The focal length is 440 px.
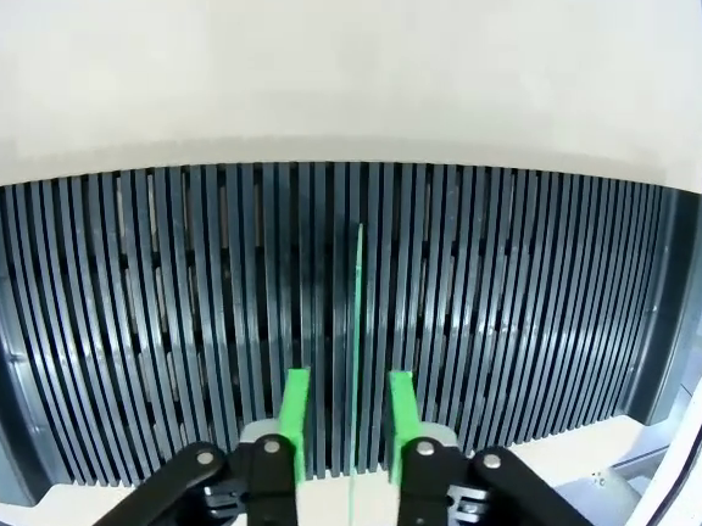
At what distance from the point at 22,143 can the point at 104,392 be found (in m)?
0.14

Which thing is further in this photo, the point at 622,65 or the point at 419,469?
the point at 622,65

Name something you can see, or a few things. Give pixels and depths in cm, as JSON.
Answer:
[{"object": "rack", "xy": [318, 278], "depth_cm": 20.6}, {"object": "BCB", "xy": [357, 314], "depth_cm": 20.2}]

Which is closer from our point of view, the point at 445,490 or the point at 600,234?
the point at 445,490

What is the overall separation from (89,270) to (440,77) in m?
0.20

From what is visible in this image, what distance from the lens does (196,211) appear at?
0.605 feet

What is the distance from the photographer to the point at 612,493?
0.55m

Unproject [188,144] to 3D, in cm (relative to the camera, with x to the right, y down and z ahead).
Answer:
(-7.8, -5.8, 19.6)

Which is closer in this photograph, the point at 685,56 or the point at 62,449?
the point at 62,449

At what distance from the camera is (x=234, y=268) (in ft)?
0.64

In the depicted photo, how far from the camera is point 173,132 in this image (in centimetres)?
19.2

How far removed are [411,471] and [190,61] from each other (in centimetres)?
19.5

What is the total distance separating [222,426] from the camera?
216mm

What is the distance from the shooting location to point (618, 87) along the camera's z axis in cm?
23.7

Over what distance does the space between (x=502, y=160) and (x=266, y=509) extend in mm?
216

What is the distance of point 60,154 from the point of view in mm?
180

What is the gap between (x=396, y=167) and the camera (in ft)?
0.66

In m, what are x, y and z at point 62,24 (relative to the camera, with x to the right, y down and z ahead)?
(-0.144, -0.122, 0.162)
